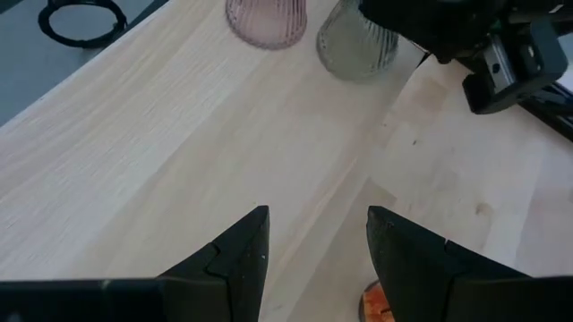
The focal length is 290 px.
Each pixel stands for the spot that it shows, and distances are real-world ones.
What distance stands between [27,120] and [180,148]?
0.095m

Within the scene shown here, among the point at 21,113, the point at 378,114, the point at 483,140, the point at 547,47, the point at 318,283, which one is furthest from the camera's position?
the point at 483,140

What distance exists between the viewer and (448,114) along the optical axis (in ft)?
1.487

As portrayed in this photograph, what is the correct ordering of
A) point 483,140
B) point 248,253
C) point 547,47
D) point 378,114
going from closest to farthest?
1. point 248,253
2. point 547,47
3. point 378,114
4. point 483,140

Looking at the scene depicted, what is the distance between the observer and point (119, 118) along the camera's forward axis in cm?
19.6

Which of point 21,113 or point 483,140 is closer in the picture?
point 21,113

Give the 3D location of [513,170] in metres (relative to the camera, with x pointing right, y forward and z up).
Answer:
(0.350, 0.447, -0.009)

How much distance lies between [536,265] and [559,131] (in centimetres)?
24.6

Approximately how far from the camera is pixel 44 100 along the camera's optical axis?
0.619ft

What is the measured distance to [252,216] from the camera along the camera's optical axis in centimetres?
9.6

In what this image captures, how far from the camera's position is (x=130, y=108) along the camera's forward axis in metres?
0.199

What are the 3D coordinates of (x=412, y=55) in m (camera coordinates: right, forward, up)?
(0.117, 0.274, 0.104)

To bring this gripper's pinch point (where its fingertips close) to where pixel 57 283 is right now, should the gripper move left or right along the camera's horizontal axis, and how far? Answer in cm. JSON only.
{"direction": "left", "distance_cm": 3.9}

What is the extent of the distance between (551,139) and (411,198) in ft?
1.002

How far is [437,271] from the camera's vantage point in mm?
63

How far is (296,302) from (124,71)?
28.1cm

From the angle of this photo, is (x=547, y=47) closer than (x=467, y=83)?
Yes

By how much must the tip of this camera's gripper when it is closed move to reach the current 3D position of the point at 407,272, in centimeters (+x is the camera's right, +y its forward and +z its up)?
(2.1, -3.4, -0.9)

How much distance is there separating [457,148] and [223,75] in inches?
14.77

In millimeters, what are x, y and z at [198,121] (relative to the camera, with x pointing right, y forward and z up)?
(-65, 207, 31)

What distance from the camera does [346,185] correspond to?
14.95 inches

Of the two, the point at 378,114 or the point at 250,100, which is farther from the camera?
the point at 378,114

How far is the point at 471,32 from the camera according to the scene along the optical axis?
0.595 feet

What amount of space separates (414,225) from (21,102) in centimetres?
148.0

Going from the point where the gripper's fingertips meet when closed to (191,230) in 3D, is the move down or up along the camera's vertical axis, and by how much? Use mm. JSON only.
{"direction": "down", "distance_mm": 23}

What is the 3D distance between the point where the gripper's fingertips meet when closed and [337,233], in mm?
261

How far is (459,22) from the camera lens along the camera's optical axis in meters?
0.184
